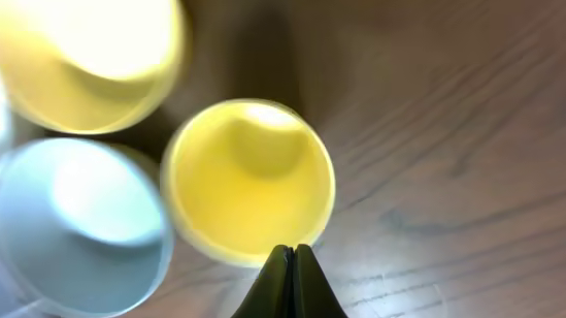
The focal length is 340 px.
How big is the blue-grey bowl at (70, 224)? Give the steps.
Actual size ≈ 12.1 cm
Edge pixels: (24, 148), (141, 302)
Size in pixels = sqrt((141 - 24)^2 + (302 - 148)^2) = 193 px
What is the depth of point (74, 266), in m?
0.25
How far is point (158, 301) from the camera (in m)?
0.27
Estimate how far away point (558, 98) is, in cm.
20.9
